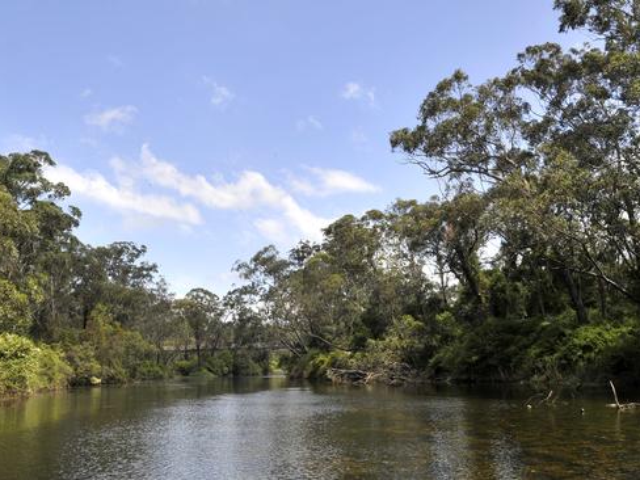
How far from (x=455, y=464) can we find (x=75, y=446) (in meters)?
11.2

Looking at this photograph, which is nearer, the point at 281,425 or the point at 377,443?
the point at 377,443

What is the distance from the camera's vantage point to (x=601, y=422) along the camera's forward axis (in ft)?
63.8

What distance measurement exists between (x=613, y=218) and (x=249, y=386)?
4119 centimetres

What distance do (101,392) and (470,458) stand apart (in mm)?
38744

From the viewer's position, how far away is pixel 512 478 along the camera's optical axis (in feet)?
41.4

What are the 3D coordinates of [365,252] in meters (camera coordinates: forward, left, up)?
(67.99, -4.92, -1.36)

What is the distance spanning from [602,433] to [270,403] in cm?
2138

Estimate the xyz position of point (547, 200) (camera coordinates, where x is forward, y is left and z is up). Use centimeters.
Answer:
(2889, -1044, 184)

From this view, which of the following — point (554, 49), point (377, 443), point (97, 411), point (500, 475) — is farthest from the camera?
point (554, 49)

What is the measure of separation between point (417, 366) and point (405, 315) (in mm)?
7051

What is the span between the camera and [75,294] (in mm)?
72499

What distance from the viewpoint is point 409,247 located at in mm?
54529

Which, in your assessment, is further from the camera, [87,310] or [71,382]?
[87,310]

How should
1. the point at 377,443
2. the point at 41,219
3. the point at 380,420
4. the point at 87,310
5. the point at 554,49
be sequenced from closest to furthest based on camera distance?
the point at 377,443 → the point at 380,420 → the point at 554,49 → the point at 41,219 → the point at 87,310

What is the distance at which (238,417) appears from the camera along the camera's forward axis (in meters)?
27.3

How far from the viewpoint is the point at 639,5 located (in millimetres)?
29931

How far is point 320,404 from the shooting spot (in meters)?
32.4

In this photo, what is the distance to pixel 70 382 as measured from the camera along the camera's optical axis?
5742 centimetres

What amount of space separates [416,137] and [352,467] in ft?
94.4

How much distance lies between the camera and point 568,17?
32.9 m

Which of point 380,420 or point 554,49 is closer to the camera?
point 380,420

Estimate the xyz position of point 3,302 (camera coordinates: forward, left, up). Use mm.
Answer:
(28742, 14983, -2947)
